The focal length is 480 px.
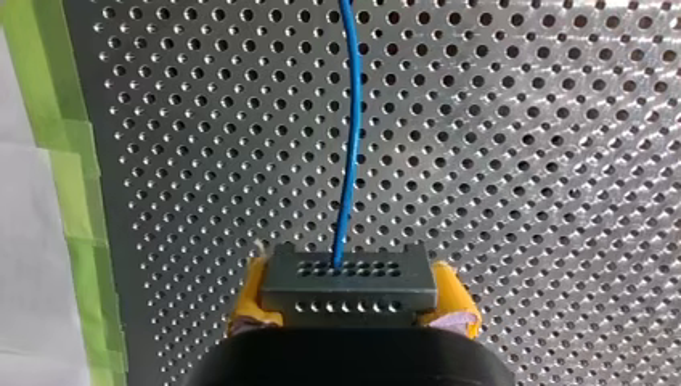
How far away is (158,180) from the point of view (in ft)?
1.300

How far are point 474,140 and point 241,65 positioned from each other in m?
0.178

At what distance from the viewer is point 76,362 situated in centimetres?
49.9

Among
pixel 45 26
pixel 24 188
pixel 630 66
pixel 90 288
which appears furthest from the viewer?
pixel 90 288

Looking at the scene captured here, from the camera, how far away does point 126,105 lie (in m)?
0.372

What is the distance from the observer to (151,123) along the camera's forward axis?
37.8 cm

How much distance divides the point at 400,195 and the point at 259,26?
16.2 cm

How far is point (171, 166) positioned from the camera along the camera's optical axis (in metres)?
0.389

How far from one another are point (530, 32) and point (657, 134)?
0.115 meters

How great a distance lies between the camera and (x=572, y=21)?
12.38 inches

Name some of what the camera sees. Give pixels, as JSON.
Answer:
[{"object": "blue cable", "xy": [354, 121]}, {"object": "connector", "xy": [346, 279]}]

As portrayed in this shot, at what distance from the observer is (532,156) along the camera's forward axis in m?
0.354

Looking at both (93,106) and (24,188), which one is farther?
(24,188)

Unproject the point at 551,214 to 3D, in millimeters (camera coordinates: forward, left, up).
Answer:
(372, -160, -6)

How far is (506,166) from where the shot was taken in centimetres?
35.9

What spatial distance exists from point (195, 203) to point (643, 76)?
34.3 cm

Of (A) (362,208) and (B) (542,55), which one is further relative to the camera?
(A) (362,208)

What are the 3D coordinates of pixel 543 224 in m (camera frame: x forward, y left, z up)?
(0.376, -0.156, -0.014)
